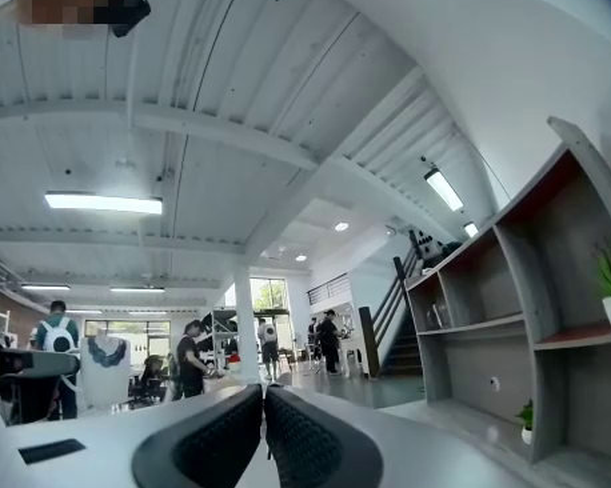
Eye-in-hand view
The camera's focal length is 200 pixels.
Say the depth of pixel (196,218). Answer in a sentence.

The camera sees pixel (196,218) at a depth of 259.1cm.

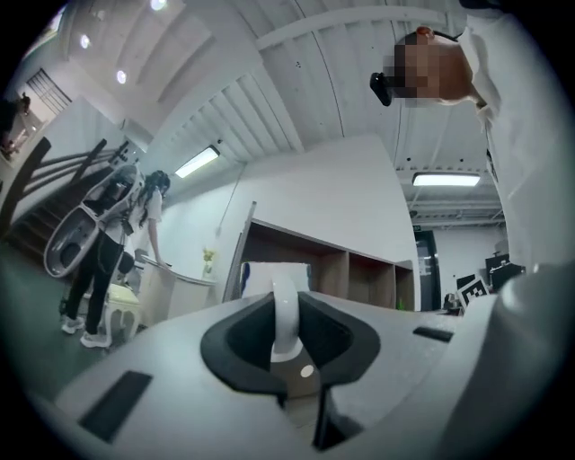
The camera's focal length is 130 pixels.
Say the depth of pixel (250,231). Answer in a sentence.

The camera sees pixel (250,231) at a depth of 37.6cm.

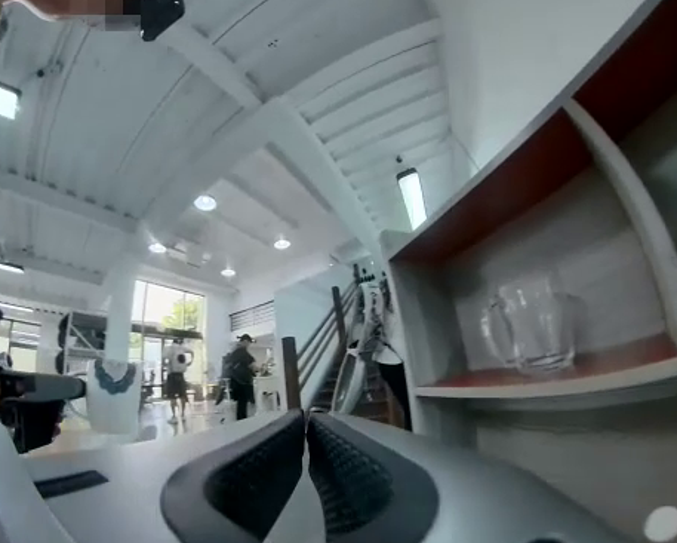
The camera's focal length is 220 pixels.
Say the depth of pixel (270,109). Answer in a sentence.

The camera sees pixel (270,109) at a depth of 130.0cm.

